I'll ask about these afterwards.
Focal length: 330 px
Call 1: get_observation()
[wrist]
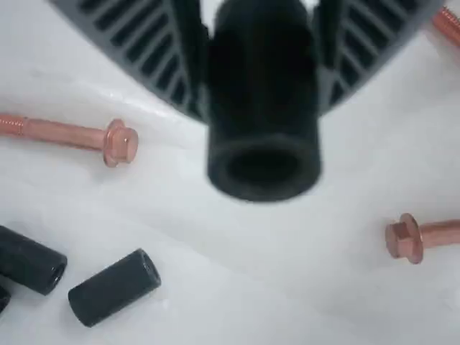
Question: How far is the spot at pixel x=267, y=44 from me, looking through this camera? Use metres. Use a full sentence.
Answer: The spot at pixel x=267, y=44 is at a depth of 0.086 m.

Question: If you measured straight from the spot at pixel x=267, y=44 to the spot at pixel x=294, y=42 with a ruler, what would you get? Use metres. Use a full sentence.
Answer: The actual distance between the spot at pixel x=267, y=44 and the spot at pixel x=294, y=42 is close to 0.007 m.

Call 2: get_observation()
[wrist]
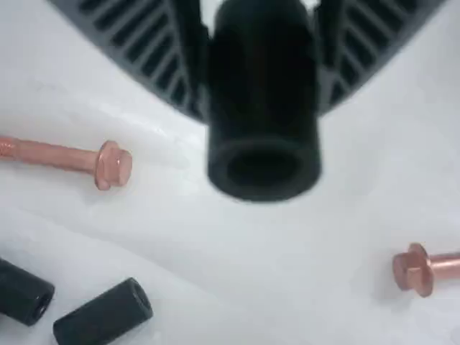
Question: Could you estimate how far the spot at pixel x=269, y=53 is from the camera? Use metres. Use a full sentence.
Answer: Measured from the camera, the spot at pixel x=269, y=53 is 0.085 m away.

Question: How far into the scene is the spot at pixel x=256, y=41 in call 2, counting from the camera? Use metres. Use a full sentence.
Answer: The depth at the spot at pixel x=256, y=41 in call 2 is 0.087 m.

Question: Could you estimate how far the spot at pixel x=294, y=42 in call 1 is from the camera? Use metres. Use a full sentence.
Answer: From the lens, the spot at pixel x=294, y=42 in call 1 is about 0.087 m away.

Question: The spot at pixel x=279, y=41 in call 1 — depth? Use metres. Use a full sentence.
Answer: The distance between the lens and the spot at pixel x=279, y=41 in call 1 is 0.086 m.

